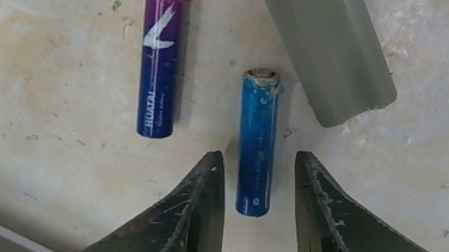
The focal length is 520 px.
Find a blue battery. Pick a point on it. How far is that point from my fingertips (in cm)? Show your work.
Where the fingertips would meet: pixel (260, 162), depth ≈ 14.9 cm
Blue battery: pixel (260, 81), depth ≈ 13.9 cm
Forward = object depth − fingertip depth = 13.9 − 14.9 = -1.0 cm
Right of the fingertips ≈ 0.0 cm
Down from the fingertips ≈ -2.3 cm
Straight-line distance = √(forward² + right² + down²) = √((-1.0)² + 0.0² + (-2.3)²) = 2.5 cm
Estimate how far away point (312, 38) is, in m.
0.139
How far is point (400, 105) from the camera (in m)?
0.151
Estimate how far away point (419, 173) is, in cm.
15.8
